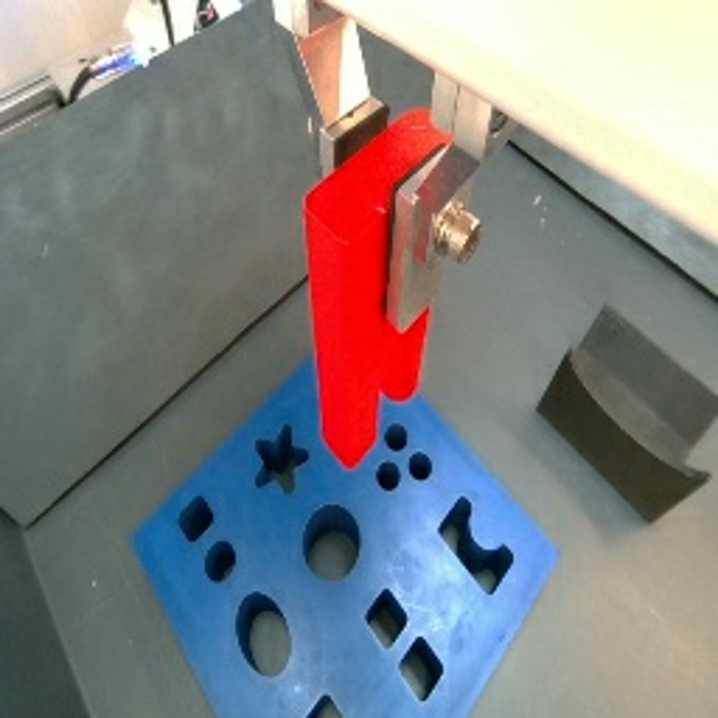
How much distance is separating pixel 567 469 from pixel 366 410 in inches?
12.10

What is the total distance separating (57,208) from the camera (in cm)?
37.7

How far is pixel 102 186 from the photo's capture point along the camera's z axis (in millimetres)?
391

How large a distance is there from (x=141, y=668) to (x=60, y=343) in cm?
21.8

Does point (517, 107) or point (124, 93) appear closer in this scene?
point (517, 107)

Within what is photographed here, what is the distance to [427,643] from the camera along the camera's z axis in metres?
0.300

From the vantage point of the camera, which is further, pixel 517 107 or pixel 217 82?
pixel 217 82

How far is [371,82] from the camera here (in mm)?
518

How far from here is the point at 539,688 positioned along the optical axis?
331 millimetres

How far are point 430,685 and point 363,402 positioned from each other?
23.7 centimetres

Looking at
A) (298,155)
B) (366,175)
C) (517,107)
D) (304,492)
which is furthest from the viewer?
(298,155)

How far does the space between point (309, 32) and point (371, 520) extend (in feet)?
0.894

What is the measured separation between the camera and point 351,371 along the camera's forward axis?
0.152 meters

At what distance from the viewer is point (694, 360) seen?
453 mm

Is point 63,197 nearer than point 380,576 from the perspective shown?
No

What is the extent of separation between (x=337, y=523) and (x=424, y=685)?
0.367 ft

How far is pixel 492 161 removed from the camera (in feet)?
1.937

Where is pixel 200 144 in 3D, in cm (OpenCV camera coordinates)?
(-14.7, -16.0, 42.8)

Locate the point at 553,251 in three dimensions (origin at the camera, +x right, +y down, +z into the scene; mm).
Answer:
(242, -99, 520)

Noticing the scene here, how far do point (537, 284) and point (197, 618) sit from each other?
42.4 centimetres

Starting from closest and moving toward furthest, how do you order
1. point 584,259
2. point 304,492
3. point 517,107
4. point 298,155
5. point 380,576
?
point 517,107, point 380,576, point 304,492, point 298,155, point 584,259

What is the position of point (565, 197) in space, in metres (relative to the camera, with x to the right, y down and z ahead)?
(0.275, -0.158, 0.559)

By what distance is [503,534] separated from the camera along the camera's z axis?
330mm
